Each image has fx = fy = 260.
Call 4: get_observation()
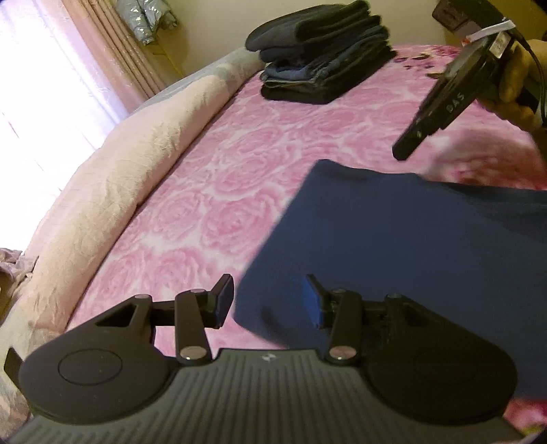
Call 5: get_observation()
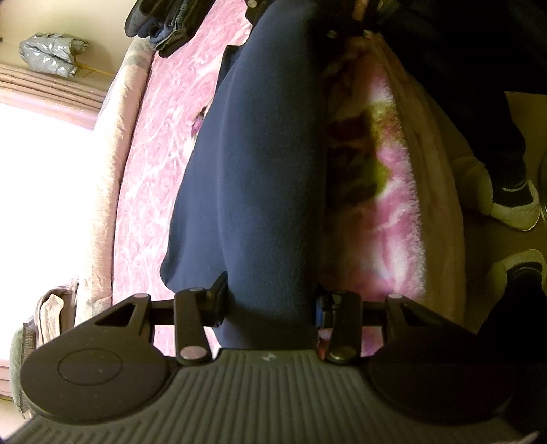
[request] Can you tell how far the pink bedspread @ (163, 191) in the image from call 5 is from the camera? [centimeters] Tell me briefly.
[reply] Somewhere near 38.8 cm.
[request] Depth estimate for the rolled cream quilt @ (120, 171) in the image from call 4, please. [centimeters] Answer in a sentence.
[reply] That's 50.8 cm.
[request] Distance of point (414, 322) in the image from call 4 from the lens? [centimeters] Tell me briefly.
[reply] Somewhere near 7.3 cm.
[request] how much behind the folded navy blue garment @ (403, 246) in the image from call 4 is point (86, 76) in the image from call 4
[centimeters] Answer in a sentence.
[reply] The gap is 92.5 cm.
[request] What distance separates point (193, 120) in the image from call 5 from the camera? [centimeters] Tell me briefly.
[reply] Roughly 35.7 cm from the viewpoint.
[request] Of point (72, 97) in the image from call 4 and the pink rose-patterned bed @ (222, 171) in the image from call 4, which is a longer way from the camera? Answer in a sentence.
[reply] The more distant is point (72, 97) in the image from call 4.
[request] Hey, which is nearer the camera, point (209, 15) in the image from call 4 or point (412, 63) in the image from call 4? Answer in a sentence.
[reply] Point (412, 63) in the image from call 4 is nearer.
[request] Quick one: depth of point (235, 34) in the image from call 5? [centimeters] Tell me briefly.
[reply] 31.4 cm from the camera.
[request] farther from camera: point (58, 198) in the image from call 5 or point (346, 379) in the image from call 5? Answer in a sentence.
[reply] That's point (58, 198) in the image from call 5.
